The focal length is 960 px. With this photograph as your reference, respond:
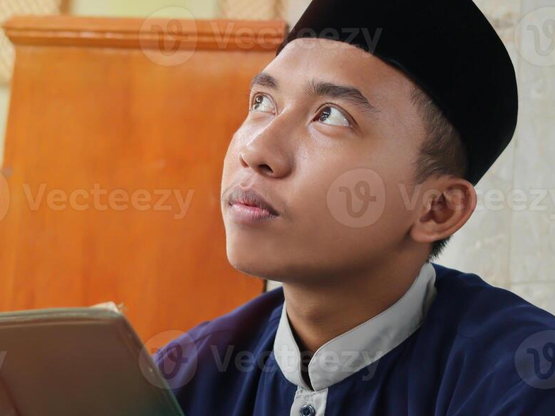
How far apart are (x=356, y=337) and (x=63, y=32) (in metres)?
1.40

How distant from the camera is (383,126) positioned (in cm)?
146

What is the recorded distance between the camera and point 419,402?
138 cm

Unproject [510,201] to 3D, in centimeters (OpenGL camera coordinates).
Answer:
(51, 1, -216)

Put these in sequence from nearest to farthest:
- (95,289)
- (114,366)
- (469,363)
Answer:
(114,366) → (469,363) → (95,289)

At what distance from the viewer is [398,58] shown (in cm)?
150

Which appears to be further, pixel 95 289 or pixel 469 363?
pixel 95 289

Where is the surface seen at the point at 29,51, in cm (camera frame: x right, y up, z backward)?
(-66, 42, -254)

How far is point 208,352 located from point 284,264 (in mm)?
385

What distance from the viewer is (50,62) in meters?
2.52

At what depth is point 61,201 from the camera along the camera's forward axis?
2445 mm

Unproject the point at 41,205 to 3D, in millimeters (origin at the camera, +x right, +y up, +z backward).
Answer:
(-608, 6, -2447)

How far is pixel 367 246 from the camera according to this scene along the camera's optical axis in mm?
1447

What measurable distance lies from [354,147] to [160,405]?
548 mm

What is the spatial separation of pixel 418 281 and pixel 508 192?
70 centimetres

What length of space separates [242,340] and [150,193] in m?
0.81

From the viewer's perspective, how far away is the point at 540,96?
2.12m

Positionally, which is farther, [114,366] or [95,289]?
[95,289]

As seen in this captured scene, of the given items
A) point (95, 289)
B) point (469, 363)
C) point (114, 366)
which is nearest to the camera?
point (114, 366)

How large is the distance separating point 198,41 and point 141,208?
0.45 metres

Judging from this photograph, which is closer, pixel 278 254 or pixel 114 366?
pixel 114 366

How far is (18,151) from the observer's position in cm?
249

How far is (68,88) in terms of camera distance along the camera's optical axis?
2510mm
